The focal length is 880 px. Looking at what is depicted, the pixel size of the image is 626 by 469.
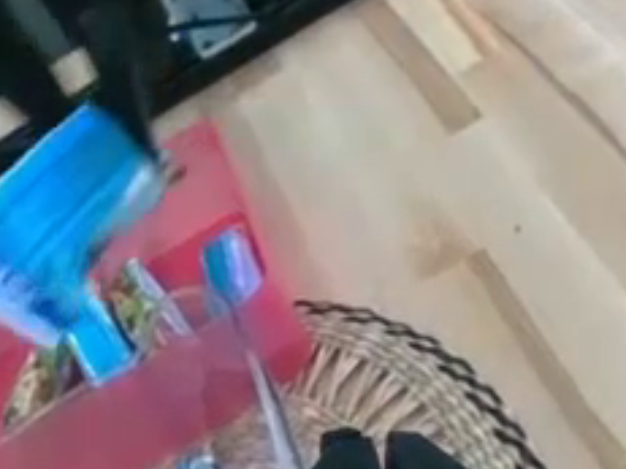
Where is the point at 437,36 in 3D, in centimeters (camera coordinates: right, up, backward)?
(8.6, 13.6, -63.0)

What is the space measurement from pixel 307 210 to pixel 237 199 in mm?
48

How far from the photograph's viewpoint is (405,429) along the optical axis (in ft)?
1.378

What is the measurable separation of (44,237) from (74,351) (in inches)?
13.28

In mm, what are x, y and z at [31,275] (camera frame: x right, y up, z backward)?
(-62, -9, -194)

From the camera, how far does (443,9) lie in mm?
647

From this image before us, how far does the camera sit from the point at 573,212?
47.1cm

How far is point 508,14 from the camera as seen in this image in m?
0.612

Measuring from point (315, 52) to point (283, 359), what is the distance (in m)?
0.302

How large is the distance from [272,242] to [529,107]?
17.7 centimetres

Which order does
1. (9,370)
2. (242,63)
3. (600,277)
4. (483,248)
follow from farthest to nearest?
1. (242,63)
2. (9,370)
3. (483,248)
4. (600,277)

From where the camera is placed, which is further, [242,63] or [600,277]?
[242,63]

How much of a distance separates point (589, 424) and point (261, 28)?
0.435 m

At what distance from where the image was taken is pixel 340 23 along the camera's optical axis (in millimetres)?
696

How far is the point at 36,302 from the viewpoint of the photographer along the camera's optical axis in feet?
0.634

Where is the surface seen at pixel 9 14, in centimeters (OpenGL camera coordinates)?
(-8.3, 5.9, -24.7)

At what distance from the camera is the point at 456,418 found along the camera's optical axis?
0.410 m

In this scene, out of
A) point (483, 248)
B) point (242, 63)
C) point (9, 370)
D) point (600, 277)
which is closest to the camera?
point (600, 277)

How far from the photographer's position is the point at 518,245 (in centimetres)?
47.1

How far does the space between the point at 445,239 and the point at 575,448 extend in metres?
0.154

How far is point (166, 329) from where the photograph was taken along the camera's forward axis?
498mm
